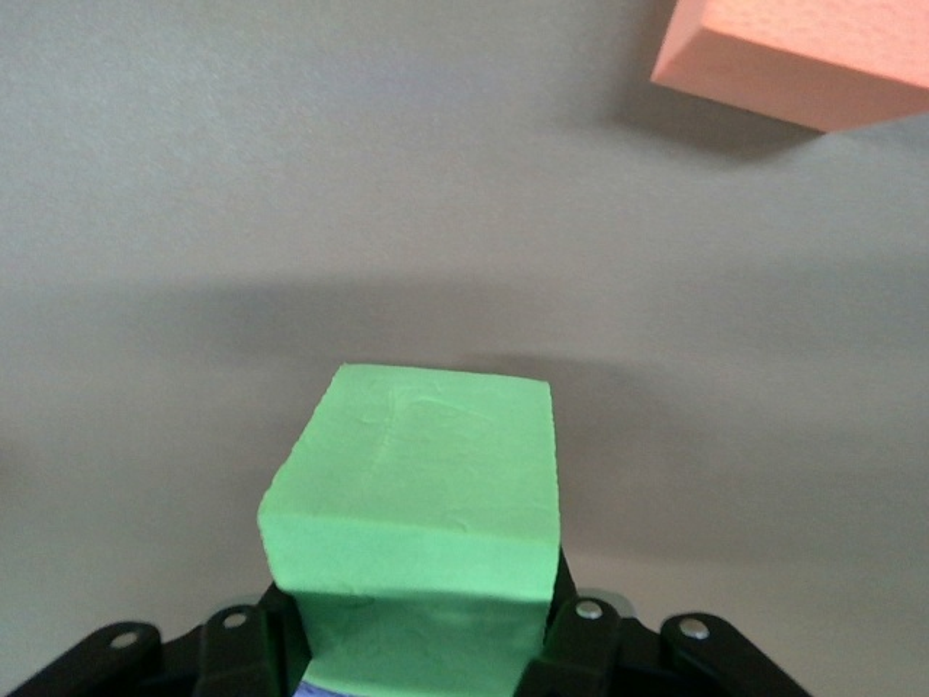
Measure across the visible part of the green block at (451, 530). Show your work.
Actual size ≈ 6.0 cm
Endpoints: (260, 530), (558, 530)
Size in the image = 558 - 260 = 298 px
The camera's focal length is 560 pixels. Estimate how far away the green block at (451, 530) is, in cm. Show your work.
Distance from the camera = focal length * actual size / size in the image = 560 * 6.0 / 298 = 11.3 cm
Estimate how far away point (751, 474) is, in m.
0.211
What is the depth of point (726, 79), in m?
0.148
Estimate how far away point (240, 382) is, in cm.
23.1
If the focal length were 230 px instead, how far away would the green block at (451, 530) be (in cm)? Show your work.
Distance from the camera = focal length * actual size / size in the image = 230 * 6.0 / 298 = 4.6 cm
